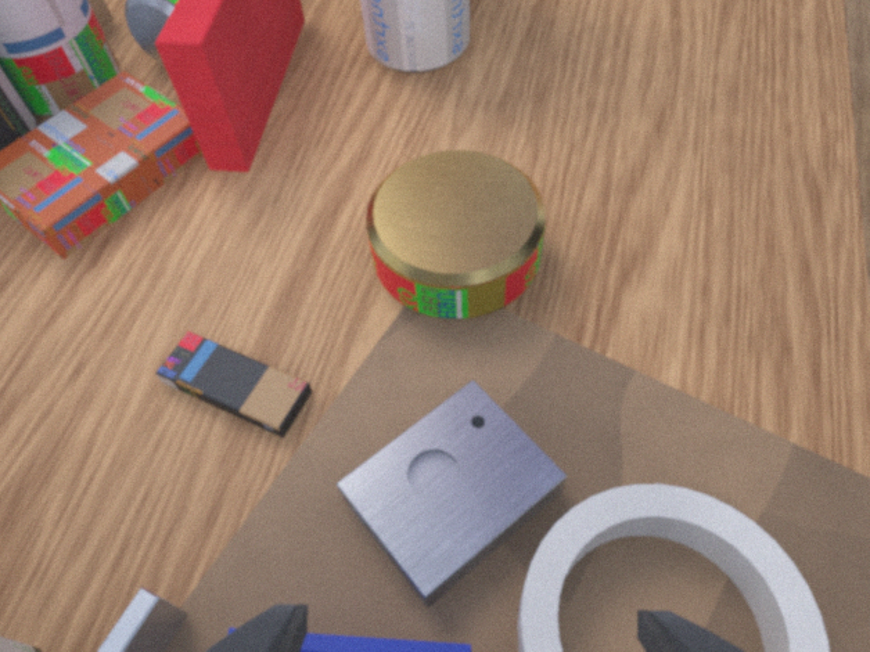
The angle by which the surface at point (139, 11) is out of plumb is 1 deg.
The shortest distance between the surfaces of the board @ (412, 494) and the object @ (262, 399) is 3.9 cm.
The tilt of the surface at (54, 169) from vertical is 90 deg.
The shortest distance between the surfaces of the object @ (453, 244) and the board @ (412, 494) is 4.0 cm.
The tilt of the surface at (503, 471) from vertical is 90 deg.
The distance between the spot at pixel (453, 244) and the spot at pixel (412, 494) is 11.3 cm.
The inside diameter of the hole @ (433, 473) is 2.1 cm.
